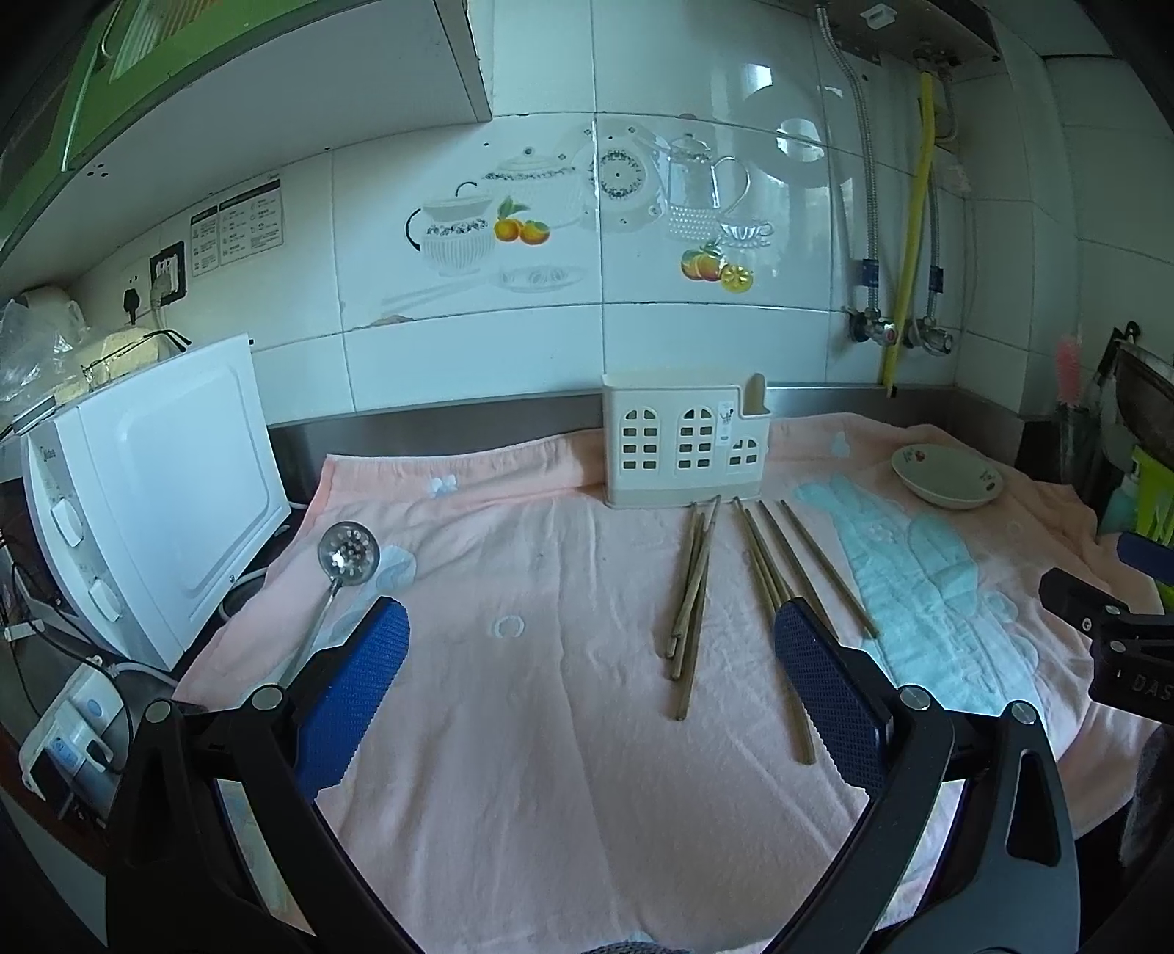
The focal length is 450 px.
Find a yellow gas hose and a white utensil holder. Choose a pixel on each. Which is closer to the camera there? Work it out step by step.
Yellow gas hose: pixel (923, 183), depth ≈ 39.9 cm
White utensil holder: pixel (687, 435), depth ≈ 48.2 cm
Depths: 39.9 < 48.2
Closer: yellow gas hose
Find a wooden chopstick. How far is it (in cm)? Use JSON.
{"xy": [841, 584], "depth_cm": 36.1}
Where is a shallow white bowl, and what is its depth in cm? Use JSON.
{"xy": [952, 478], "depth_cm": 51.4}
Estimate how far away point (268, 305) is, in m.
0.453
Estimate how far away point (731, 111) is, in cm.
42.3
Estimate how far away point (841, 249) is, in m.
0.514
